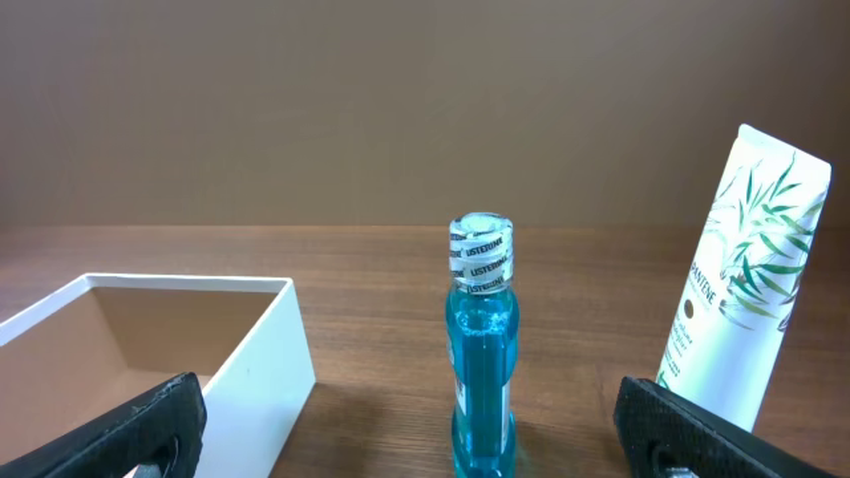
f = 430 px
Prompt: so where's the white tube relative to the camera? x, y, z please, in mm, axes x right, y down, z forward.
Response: (134, 20, 179)

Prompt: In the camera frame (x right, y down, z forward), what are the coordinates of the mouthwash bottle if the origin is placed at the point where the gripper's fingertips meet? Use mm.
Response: (28, -4, 100)

